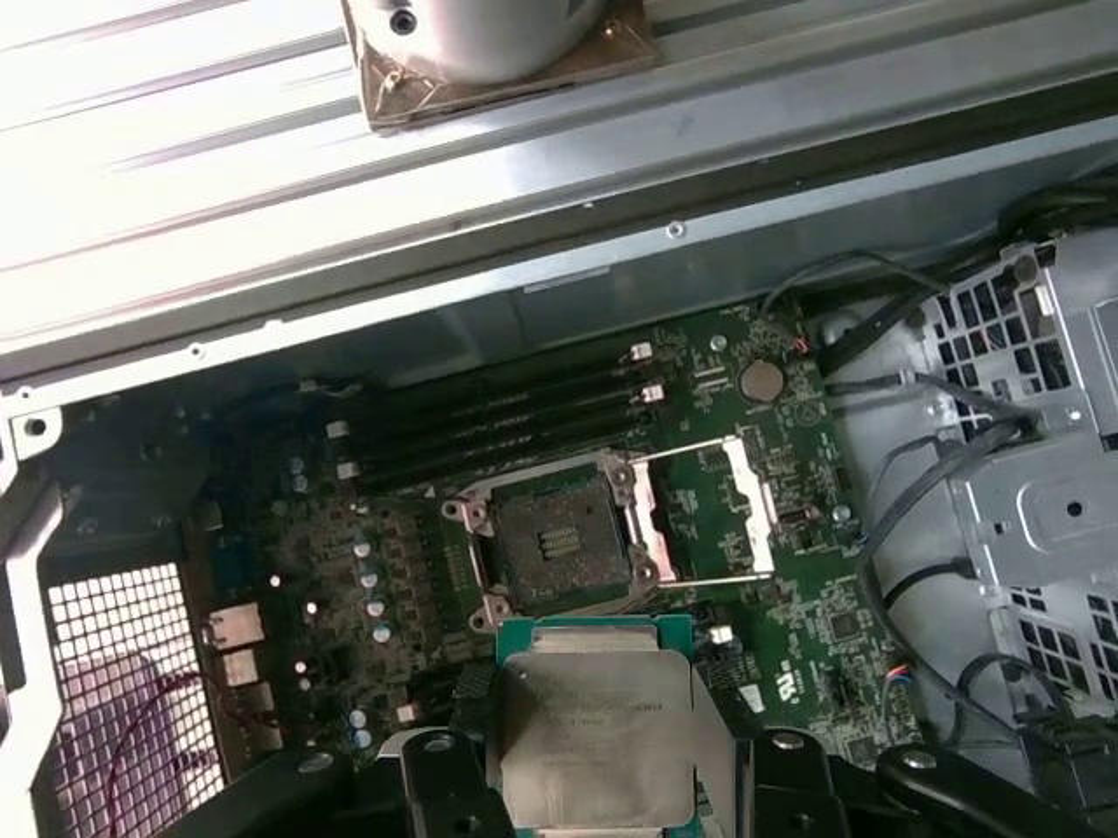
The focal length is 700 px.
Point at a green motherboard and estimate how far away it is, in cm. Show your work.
Position in the image: (650, 470)
Edges: (263, 647), (858, 524)
Size in pixels = √((858 - 263)² + (647 - 524)²) = 608 px
Physical size ≈ 28.7 cm
Depth = focal length · physical size / size in pixels = 700 · 28.7 / 608 = 33.0 cm
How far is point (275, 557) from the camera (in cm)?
33.6
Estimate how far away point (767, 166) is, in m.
0.192
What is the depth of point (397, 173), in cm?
37.4
